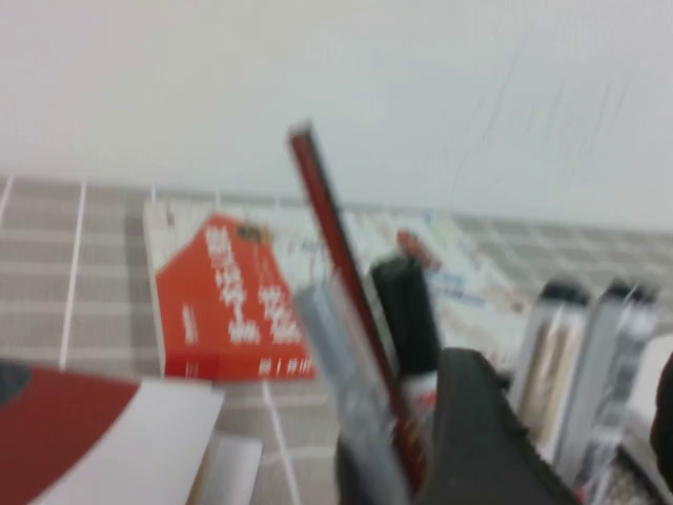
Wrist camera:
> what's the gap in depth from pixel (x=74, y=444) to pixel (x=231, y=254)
~161 mm
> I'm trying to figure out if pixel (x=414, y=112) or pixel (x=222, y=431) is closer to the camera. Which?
pixel (x=222, y=431)
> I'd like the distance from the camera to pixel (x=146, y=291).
~385 mm
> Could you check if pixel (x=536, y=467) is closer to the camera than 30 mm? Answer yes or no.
no
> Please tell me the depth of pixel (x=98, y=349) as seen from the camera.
~330 mm
